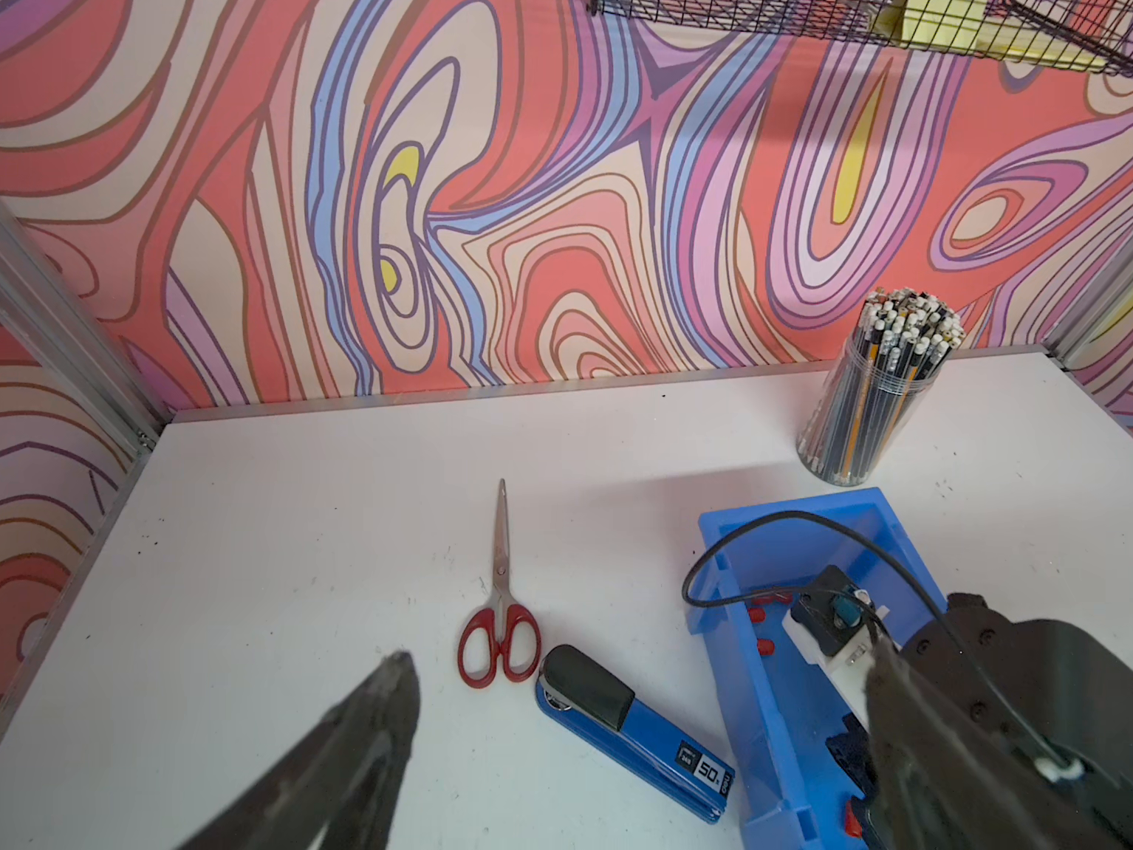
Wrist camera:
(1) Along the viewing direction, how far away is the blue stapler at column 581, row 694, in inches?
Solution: 12.9in.
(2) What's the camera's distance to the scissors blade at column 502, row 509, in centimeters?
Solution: 47.7cm.
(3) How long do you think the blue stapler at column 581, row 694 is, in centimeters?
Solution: 14.2cm.
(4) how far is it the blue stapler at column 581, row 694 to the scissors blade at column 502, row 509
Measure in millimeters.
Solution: 195mm.
